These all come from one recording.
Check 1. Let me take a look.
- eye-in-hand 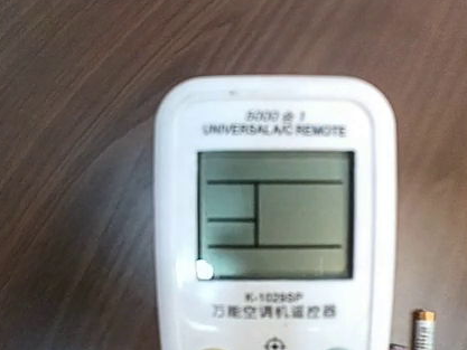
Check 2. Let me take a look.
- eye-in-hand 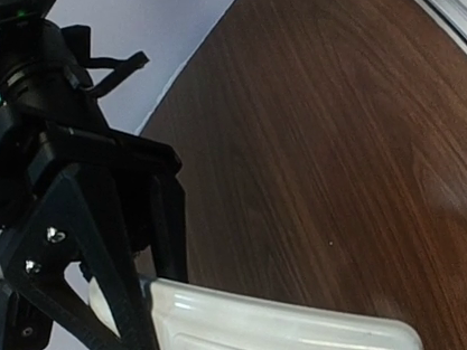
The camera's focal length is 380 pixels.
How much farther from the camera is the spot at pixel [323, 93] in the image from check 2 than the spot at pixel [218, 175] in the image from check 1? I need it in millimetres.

303

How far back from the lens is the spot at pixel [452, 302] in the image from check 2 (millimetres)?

229

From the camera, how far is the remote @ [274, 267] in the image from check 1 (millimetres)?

69

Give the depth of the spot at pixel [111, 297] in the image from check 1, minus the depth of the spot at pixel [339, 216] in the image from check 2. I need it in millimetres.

-139

